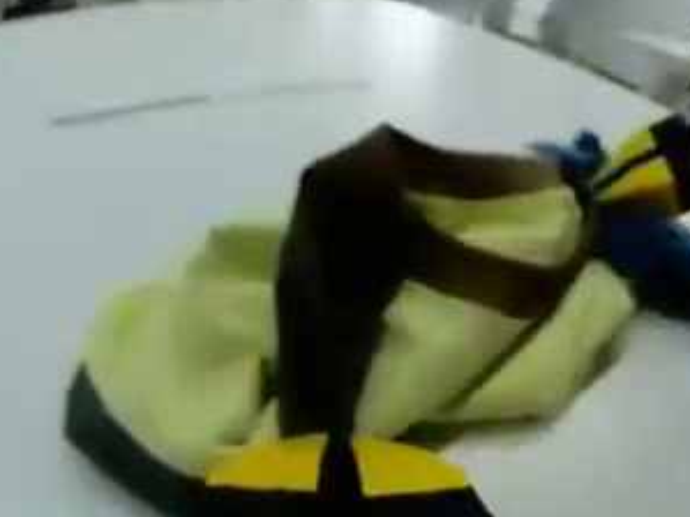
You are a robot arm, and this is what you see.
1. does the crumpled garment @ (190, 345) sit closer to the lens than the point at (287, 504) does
No.
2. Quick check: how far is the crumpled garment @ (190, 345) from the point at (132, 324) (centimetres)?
About 2.1 centimetres, straight-line.
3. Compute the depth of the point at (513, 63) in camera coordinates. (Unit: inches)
Roughly 24.2 inches.
